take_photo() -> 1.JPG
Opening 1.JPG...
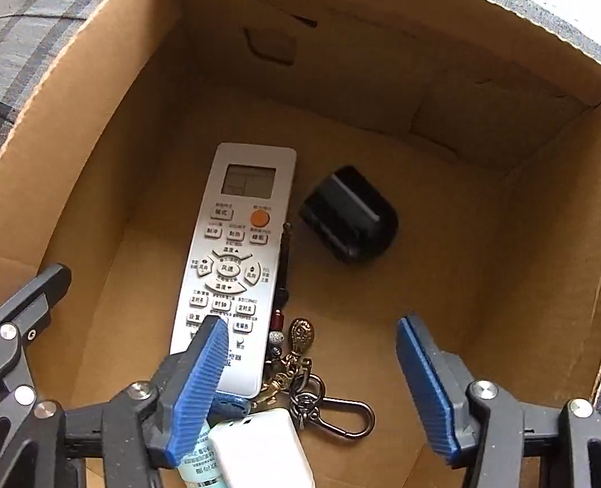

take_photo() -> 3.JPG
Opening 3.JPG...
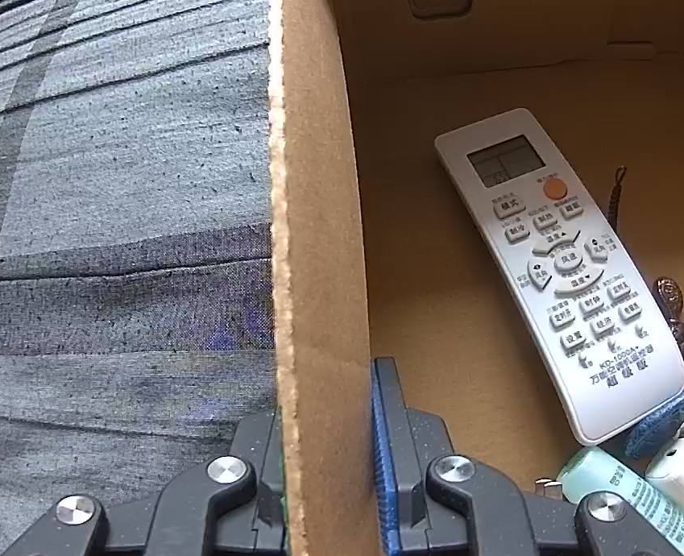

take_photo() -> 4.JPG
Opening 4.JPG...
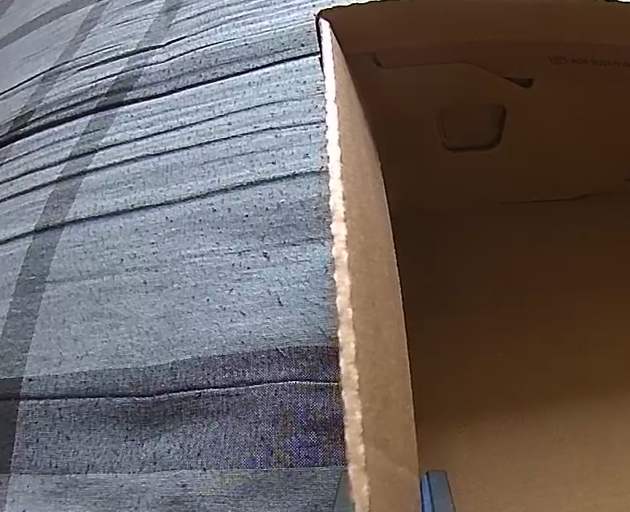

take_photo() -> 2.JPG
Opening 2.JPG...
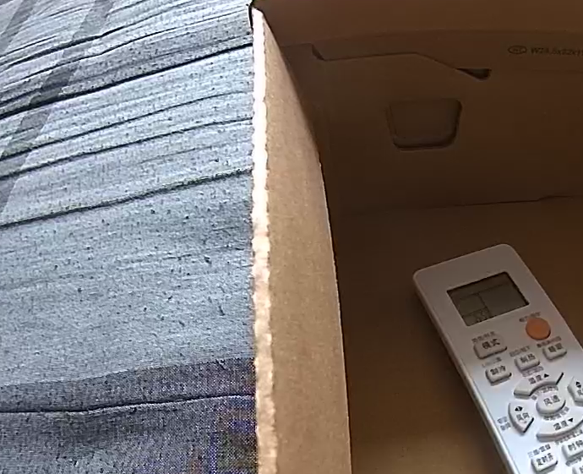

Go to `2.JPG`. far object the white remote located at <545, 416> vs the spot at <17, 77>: The spot at <17, 77>.
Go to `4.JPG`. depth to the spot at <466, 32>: 168 mm.
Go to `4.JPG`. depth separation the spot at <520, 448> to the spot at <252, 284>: 72 mm.
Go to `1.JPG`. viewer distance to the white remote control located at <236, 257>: 169 mm.
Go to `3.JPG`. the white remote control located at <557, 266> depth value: 160 mm.
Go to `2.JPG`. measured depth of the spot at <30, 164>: 319 mm.
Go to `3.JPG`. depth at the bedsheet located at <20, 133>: 247 mm.
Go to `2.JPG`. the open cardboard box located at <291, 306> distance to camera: 100 mm.
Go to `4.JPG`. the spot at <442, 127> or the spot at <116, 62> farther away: The spot at <116, 62>.
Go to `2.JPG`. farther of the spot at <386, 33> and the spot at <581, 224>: The spot at <581, 224>.
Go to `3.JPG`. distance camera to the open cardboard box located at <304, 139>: 99 mm.
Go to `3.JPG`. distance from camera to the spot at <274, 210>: 84 mm.
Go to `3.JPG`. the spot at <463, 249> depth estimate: 188 mm.
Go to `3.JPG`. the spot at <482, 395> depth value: 169 mm.
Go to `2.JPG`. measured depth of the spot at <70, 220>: 276 mm.
